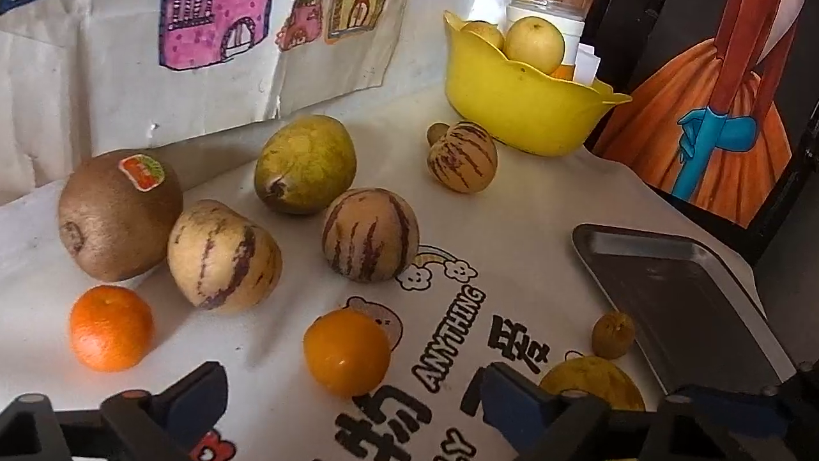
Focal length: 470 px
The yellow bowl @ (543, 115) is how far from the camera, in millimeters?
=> 413 mm
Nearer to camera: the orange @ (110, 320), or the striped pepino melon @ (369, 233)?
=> the orange
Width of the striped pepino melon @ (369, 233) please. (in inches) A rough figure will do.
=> 2 in
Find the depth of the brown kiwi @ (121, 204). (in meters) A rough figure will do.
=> 0.17 m
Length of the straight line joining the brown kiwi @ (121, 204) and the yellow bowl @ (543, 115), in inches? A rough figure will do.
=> 15 in
